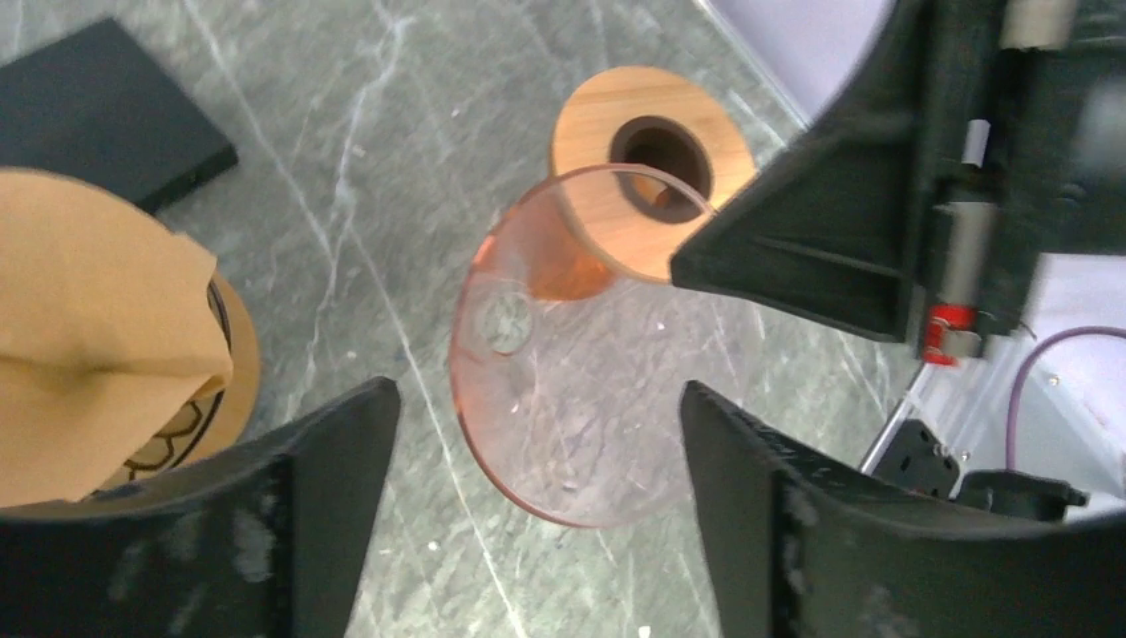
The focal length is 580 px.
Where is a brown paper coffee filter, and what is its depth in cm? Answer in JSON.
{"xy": [114, 352], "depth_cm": 21.7}
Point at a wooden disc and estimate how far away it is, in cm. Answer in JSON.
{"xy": [639, 116], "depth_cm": 30.4}
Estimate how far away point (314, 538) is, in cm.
9.9
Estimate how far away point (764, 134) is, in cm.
52.3
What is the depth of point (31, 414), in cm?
19.5
